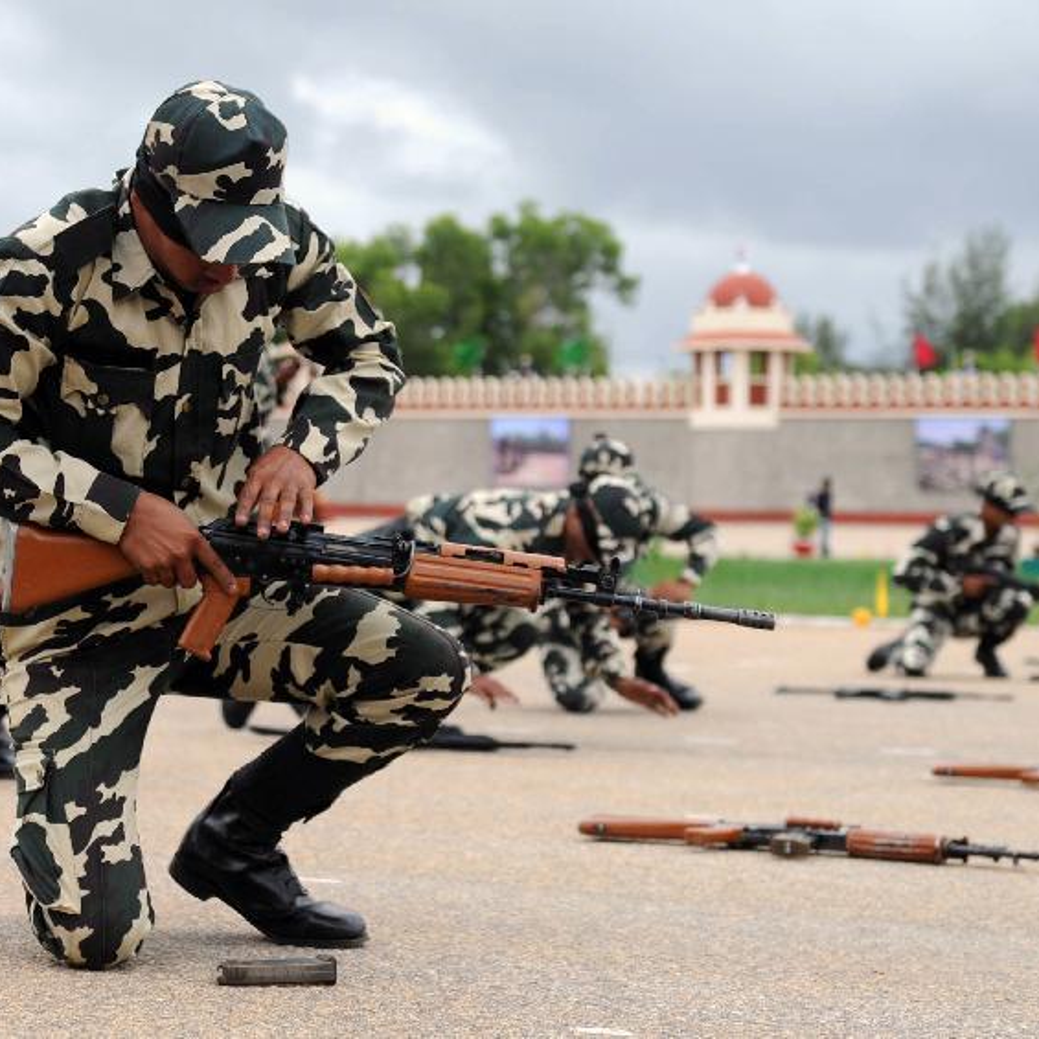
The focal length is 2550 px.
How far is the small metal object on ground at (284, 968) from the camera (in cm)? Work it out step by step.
Opposite edges: (217, 971), (338, 969)
Physical size ~ 27.0 cm
Apparent size = sqrt((338 - 217)**2 + (971 - 969)**2) = 121 px
Depth = focal length * physical size / apparent size = 2550 * 27.0 / 121 = 569.0 cm
